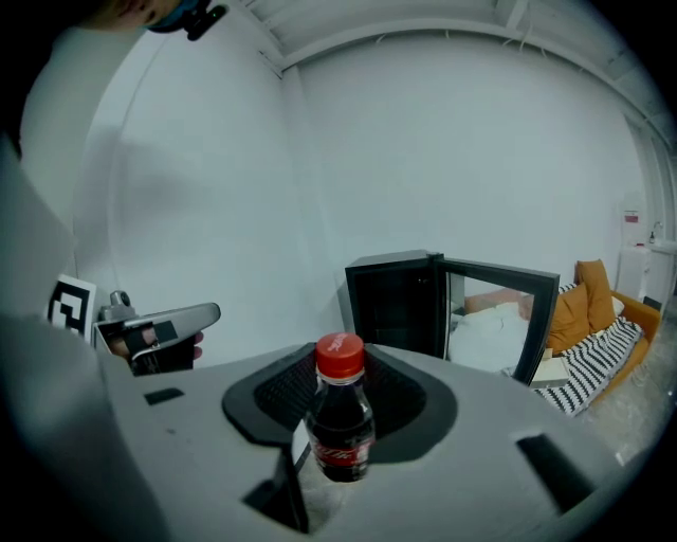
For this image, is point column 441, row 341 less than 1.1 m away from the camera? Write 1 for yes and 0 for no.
1
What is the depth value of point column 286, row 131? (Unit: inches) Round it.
36
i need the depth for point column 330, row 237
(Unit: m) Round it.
0.98
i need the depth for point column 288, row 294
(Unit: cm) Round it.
79
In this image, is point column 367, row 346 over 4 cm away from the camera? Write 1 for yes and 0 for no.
1
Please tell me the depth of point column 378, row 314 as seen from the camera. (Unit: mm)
869
